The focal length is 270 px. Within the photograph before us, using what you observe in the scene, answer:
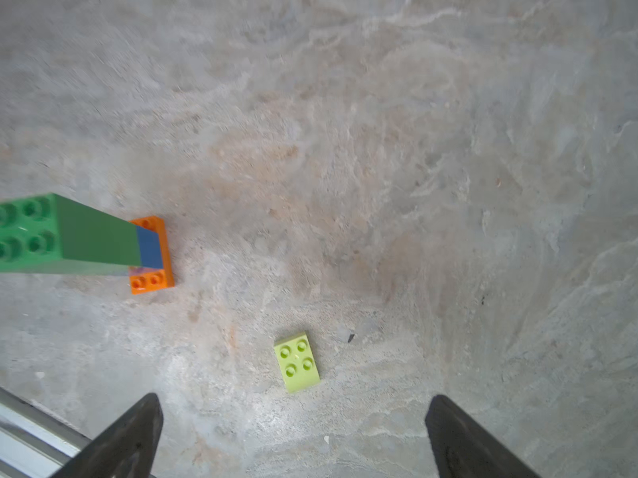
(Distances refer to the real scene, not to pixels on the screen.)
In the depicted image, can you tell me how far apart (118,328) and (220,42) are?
28.9cm

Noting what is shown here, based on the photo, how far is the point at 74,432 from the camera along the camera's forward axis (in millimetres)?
221

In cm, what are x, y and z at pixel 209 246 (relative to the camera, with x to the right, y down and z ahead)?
(-10.9, 0.7, 25.7)

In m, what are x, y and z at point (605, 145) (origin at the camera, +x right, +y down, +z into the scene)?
(0.314, -0.095, 0.332)

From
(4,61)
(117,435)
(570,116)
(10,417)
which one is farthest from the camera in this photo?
(570,116)

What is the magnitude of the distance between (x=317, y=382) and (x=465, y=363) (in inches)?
6.07

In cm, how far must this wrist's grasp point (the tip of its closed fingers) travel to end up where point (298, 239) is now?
18.6

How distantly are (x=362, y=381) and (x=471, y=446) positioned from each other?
206 mm

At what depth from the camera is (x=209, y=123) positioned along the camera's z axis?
0.271 meters

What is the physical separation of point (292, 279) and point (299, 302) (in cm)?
2.3

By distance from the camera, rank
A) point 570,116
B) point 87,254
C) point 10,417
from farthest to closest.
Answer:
point 570,116 → point 10,417 → point 87,254

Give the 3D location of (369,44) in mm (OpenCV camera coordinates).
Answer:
(53, -196, 305)

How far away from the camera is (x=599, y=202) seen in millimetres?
324

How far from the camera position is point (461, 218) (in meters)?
0.298

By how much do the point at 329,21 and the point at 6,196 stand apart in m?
0.367

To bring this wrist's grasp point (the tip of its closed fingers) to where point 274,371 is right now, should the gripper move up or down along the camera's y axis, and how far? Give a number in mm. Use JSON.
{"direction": "down", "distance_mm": 66}

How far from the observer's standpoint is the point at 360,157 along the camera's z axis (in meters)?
0.289

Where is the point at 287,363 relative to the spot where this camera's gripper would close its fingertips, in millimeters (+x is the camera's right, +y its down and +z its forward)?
(-21, 51, 145)

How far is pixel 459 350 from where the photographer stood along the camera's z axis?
28.2cm

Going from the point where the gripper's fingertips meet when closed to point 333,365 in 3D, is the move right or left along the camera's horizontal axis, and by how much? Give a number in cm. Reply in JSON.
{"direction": "right", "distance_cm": 2.1}

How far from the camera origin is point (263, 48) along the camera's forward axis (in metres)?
0.288

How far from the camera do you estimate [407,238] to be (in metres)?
0.287

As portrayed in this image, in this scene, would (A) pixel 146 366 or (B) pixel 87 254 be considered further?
(A) pixel 146 366

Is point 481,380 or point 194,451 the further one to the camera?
point 481,380

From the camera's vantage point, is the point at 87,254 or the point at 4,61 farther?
the point at 4,61

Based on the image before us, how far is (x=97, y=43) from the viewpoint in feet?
0.866

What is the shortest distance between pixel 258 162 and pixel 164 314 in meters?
0.167
